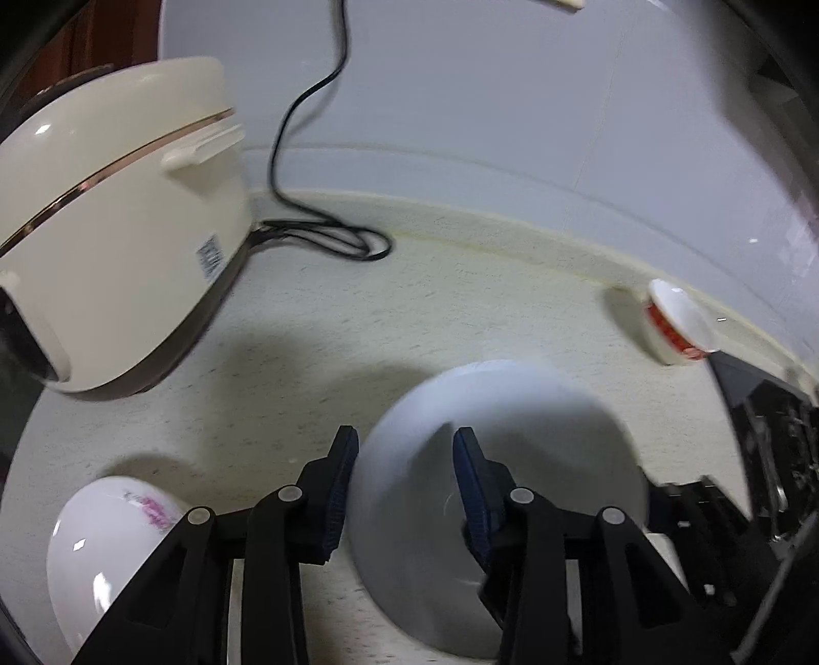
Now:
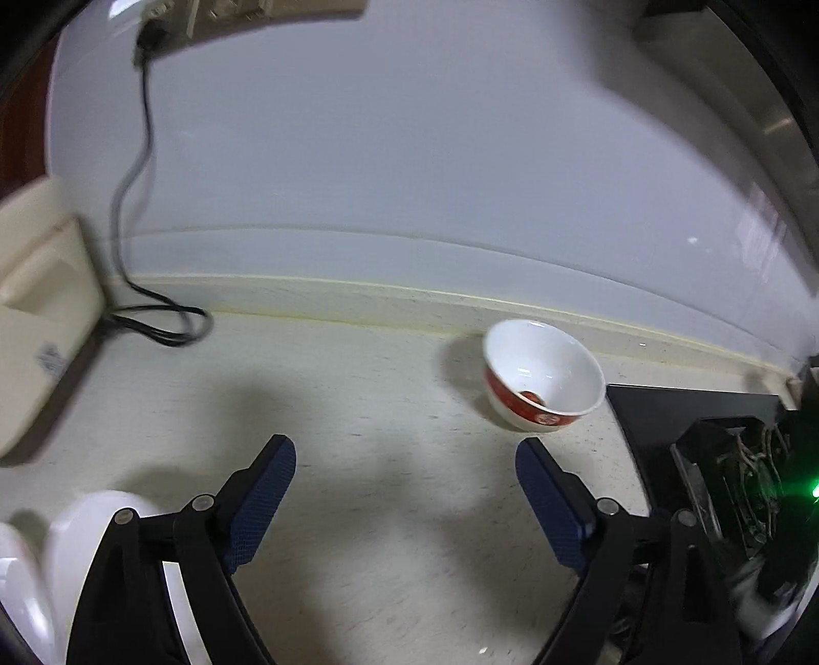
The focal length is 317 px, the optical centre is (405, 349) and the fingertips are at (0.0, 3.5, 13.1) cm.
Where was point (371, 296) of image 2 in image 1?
[547, 241]
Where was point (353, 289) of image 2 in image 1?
[532, 232]
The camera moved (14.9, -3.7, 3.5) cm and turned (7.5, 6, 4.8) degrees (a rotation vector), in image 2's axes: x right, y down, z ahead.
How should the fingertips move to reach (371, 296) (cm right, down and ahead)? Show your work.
Match in image 1: (547, 241)
Lens distortion: too large to triangulate
Depth by eye: about 30.5 cm
Right of the camera = (x - centre x) * depth / focal length = (371 - 405) * 30.5 / 317 = -3.3 cm
Down from the camera = (y - centre y) * depth / focal length = (296 - 349) * 30.5 / 317 = -5.1 cm
From the fingertips = (right, down, depth) - fingertips = (-3.3, -5.1, 30.5) - (0.0, 3.5, 13.1) = (-3.3, -8.6, 17.4) cm
Would closing now pinch that exact spot? no
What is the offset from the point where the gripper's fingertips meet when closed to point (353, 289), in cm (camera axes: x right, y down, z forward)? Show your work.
Match in image 1: (532, 232)
Lens distortion: too large to triangulate
Depth by eye: about 30.3 cm
Right of the camera = (x - centre x) * depth / focal length = (353 - 405) * 30.3 / 317 = -5.0 cm
Down from the camera = (y - centre y) * depth / focal length = (289 - 349) * 30.3 / 317 = -5.7 cm
From the fingertips = (right, down, depth) - fingertips = (-5.0, -5.7, 30.3) - (0.0, 3.5, 13.1) = (-5.0, -9.2, 17.2) cm
Would closing now pinch that exact spot? no
